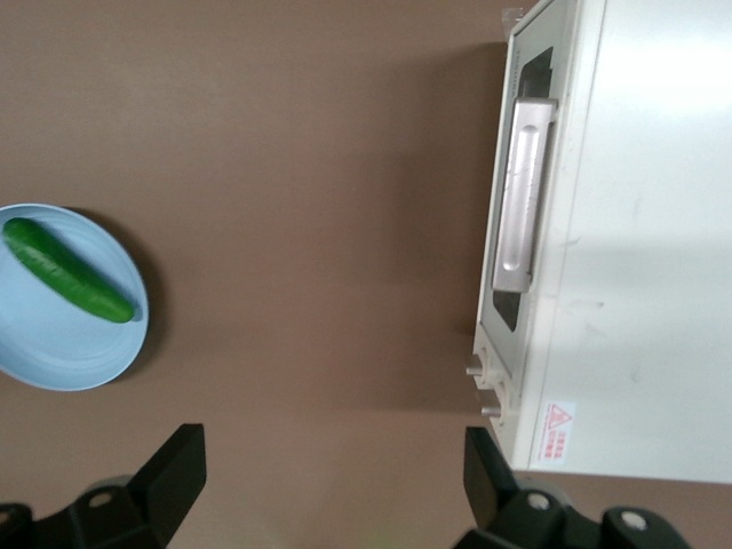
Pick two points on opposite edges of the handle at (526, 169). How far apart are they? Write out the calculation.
Actual size ≈ 13.1 cm
Edge pixels: (509, 290), (536, 99)
Apparent size = √((536 - 509)² + (290 - 99)²) = 193 px
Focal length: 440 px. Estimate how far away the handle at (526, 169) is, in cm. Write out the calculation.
Distance = focal length × actual size / apparent size = 440 × 13.1 / 193 = 29.9 cm
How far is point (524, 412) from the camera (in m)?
0.330
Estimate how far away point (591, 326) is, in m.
0.307
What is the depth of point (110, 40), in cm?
45.3
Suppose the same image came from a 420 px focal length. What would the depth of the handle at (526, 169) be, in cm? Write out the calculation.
Distance = focal length × actual size / apparent size = 420 × 13.1 / 193 = 28.5 cm
